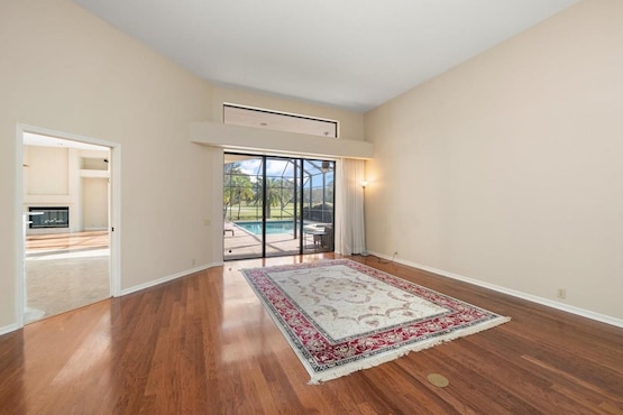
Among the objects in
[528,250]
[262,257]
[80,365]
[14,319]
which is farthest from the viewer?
[262,257]

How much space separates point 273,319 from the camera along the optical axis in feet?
9.98

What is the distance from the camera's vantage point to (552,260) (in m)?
3.38

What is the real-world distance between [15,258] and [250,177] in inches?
160

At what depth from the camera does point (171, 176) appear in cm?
463

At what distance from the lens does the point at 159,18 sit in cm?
358

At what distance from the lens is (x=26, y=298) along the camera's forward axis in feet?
11.9

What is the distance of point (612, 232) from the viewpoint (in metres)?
2.90

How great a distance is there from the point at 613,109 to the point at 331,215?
5331mm

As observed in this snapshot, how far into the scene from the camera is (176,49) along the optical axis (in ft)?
14.1

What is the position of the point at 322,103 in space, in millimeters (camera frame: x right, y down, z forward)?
(286, -2559, 6556)

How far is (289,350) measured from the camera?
2405 mm

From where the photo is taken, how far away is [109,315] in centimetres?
315

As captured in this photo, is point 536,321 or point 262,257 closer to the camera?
point 536,321

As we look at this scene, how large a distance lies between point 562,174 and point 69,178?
550 inches

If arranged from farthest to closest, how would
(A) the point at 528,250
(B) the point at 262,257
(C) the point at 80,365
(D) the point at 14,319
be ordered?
1. (B) the point at 262,257
2. (A) the point at 528,250
3. (D) the point at 14,319
4. (C) the point at 80,365

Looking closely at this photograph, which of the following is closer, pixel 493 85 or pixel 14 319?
pixel 14 319

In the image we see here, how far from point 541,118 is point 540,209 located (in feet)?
4.03

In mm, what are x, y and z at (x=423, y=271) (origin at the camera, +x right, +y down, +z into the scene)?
(2231, 1290, 5132)

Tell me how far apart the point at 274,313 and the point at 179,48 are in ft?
14.1

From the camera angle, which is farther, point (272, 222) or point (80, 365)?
point (272, 222)

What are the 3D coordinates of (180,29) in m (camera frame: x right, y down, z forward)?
(-1.86, -2.52, 3.82)

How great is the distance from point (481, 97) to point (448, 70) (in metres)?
0.92
